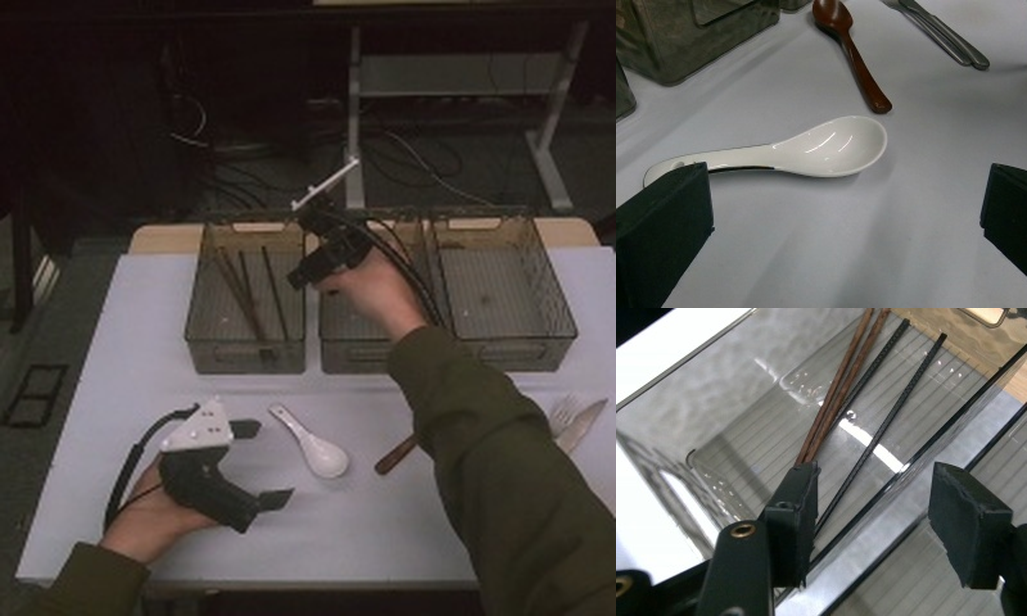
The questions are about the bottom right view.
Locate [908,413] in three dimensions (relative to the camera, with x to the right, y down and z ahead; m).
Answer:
(0.074, -0.041, 0.232)

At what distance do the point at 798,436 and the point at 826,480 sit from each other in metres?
0.05

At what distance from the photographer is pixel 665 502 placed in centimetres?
15.9

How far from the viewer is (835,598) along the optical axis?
197 millimetres

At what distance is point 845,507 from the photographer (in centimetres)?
21.7

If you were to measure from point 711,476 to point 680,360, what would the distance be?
96 millimetres

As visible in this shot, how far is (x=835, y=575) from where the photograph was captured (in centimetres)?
20.2

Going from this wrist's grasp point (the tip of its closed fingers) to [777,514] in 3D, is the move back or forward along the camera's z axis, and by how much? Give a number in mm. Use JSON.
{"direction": "back", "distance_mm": 38}

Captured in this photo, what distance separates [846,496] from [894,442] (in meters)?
0.06

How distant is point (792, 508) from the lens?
73 mm

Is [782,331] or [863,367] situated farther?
[863,367]

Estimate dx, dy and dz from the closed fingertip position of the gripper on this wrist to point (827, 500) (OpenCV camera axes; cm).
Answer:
(-1.4, 2.4, 11.0)

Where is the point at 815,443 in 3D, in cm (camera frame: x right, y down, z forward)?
(-0.4, -1.6, 23.5)

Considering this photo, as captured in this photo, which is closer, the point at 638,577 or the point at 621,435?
the point at 638,577

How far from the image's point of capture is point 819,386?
254mm

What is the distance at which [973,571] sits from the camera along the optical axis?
0.224ft

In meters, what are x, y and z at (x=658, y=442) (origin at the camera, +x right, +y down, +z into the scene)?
(-0.121, -0.015, 0.218)

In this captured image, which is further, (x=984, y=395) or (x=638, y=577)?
(x=984, y=395)

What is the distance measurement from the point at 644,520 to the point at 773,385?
0.516 ft

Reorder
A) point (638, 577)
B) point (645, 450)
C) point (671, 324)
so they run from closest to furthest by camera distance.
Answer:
point (638, 577), point (645, 450), point (671, 324)

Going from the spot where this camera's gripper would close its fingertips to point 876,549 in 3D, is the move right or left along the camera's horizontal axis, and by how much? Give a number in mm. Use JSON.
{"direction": "right", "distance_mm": 21}

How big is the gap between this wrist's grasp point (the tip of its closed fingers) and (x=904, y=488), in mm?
113

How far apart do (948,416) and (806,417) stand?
121mm

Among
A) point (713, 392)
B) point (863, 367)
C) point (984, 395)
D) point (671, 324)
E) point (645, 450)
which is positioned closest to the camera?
point (984, 395)

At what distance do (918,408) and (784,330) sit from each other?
12.8cm

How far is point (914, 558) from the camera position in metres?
0.20

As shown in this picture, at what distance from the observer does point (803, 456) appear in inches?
9.17
